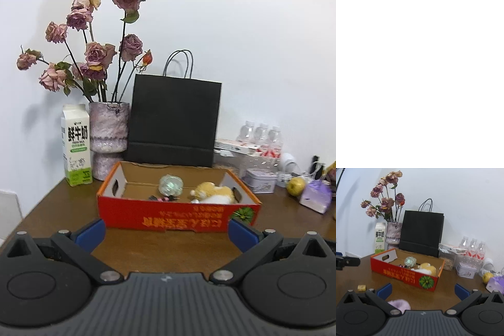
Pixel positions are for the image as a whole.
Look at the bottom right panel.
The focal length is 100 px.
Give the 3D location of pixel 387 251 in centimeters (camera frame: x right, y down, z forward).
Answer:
(-19.3, -0.4, 54.2)

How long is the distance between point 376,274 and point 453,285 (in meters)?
0.359

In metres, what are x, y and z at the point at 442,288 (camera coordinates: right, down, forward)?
(0.095, 0.153, 0.375)

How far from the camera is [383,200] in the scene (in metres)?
0.475

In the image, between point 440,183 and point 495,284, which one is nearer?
point 495,284

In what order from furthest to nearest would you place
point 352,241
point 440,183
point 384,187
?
point 352,241
point 384,187
point 440,183

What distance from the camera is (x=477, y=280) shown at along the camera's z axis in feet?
1.529

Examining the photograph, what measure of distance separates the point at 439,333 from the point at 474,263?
614 mm

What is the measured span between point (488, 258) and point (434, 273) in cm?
39.8

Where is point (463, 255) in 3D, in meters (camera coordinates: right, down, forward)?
(0.274, 0.022, 0.560)

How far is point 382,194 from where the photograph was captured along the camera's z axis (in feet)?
2.305

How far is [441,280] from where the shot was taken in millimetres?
437

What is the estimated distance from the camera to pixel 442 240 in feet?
2.098

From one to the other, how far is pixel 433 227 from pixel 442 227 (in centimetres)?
5.0

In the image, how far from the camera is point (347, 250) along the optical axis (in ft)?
3.403

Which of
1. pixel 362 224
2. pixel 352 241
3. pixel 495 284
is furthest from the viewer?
pixel 352 241

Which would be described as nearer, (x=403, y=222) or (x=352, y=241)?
(x=403, y=222)

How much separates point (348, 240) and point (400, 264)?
3.216ft

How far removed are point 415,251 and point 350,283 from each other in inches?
16.07

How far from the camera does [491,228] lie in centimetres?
50.3

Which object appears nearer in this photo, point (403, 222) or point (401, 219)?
point (403, 222)

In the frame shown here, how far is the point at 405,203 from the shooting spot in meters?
0.668

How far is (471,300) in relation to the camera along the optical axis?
0.062 meters
